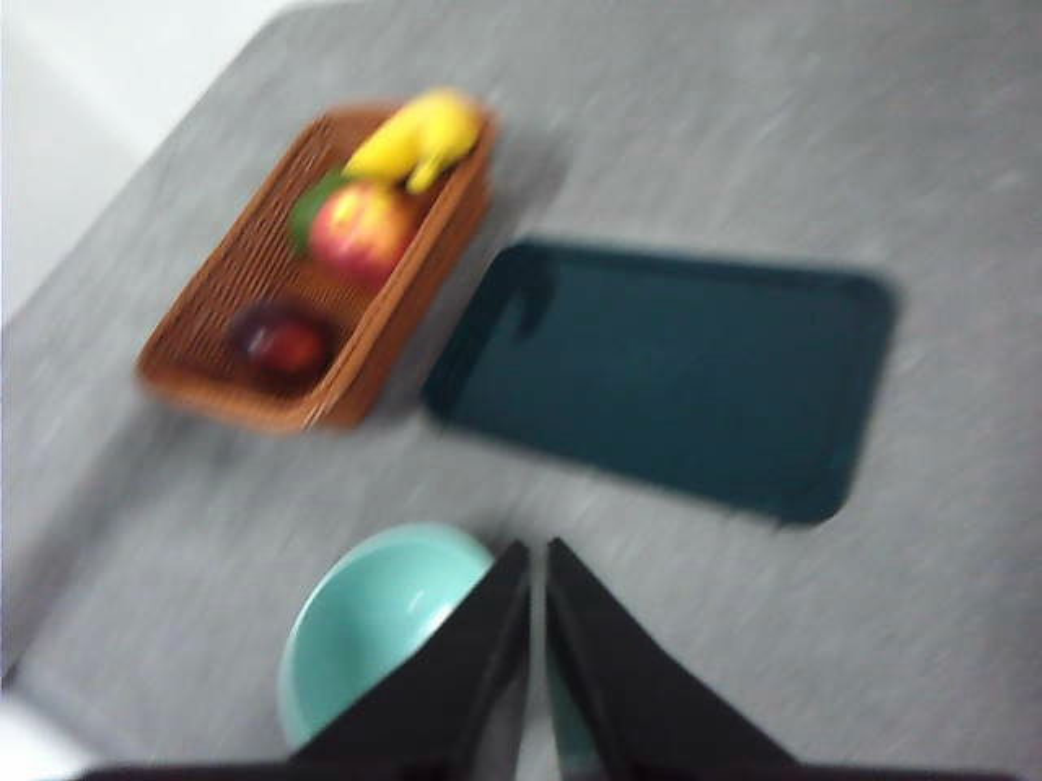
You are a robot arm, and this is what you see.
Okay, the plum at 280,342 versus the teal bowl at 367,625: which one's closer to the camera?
the teal bowl
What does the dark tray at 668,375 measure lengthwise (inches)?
10.5 inches
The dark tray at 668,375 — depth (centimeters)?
43.3 centimeters
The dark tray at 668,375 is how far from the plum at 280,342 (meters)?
0.261 meters
